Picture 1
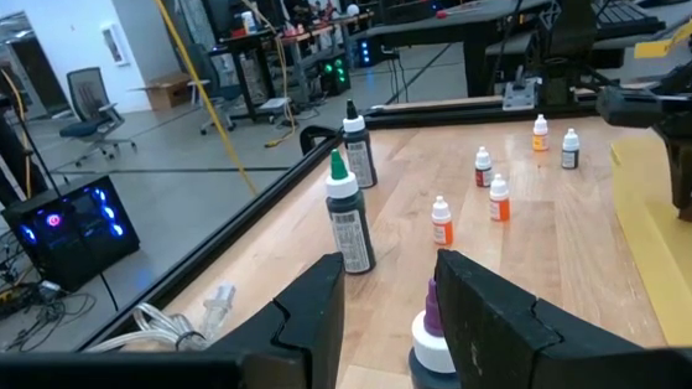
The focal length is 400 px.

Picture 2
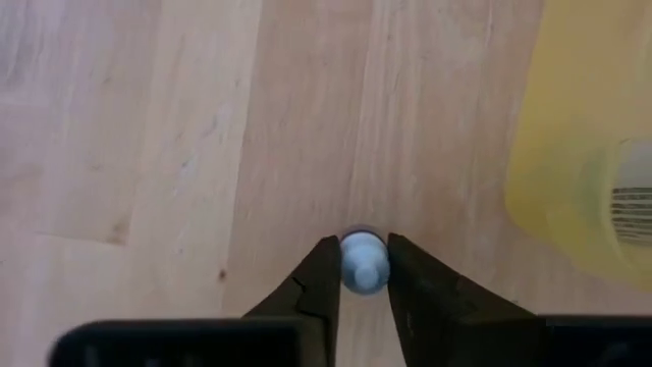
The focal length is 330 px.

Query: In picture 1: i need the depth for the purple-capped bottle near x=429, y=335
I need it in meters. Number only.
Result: 0.214
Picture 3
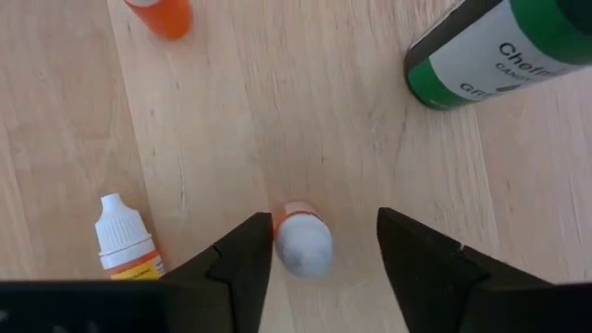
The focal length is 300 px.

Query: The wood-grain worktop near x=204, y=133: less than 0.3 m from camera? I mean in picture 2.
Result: yes
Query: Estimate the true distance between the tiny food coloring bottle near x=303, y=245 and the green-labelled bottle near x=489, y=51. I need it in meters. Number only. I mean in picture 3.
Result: 0.073
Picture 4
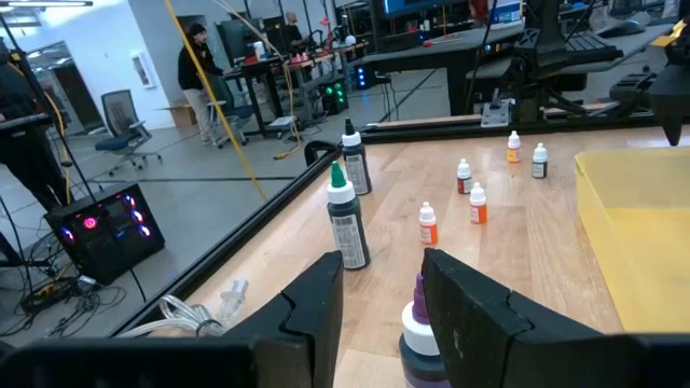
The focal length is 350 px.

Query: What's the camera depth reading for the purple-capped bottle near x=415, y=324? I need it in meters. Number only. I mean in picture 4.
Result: 0.214
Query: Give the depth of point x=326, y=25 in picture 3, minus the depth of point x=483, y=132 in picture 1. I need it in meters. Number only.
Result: -0.544
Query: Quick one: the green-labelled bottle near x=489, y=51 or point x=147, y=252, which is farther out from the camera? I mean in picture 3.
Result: point x=147, y=252
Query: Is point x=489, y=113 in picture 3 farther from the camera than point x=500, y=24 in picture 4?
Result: no
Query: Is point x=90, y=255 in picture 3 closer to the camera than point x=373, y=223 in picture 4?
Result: yes
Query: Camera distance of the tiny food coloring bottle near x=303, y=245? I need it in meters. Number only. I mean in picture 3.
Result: 0.086
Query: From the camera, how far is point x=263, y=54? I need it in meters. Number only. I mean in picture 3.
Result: 0.122
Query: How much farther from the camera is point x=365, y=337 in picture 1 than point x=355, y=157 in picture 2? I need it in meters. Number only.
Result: 0.175
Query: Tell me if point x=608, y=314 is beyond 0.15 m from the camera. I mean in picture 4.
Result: yes
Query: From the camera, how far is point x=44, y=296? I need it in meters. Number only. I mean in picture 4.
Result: 2.043
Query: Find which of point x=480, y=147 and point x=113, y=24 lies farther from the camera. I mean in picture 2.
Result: point x=113, y=24
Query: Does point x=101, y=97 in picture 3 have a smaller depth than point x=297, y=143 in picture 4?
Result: yes
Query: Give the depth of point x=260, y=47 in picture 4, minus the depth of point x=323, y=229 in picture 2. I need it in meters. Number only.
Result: 3.650
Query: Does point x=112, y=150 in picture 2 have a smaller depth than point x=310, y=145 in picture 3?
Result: no
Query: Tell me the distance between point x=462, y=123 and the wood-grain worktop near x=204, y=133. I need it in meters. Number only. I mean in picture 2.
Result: 0.110
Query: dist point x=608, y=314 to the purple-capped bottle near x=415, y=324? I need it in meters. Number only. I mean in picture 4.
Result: 0.176
